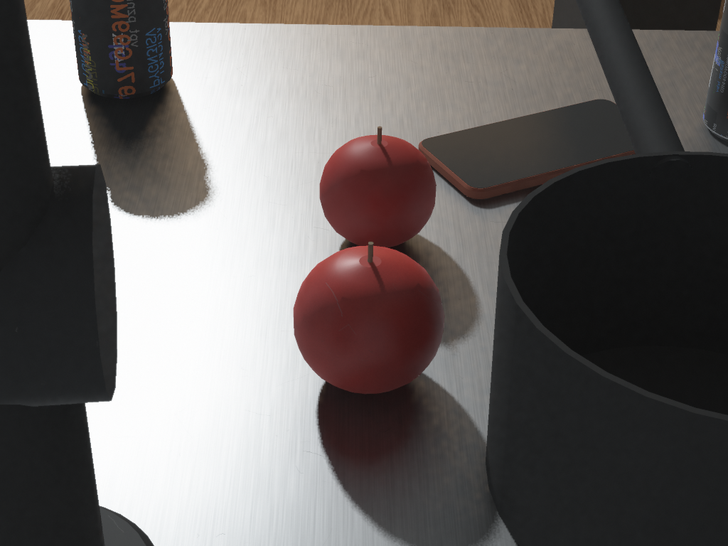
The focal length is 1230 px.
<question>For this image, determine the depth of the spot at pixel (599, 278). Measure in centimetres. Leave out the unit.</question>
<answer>60.9</answer>
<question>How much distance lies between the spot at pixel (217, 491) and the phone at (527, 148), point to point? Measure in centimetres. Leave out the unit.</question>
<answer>35.8</answer>
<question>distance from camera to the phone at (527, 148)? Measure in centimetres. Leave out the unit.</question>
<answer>80.8</answer>
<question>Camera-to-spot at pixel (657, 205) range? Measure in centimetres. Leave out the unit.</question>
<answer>59.5</answer>
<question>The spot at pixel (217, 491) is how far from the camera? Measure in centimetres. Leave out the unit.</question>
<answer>55.0</answer>
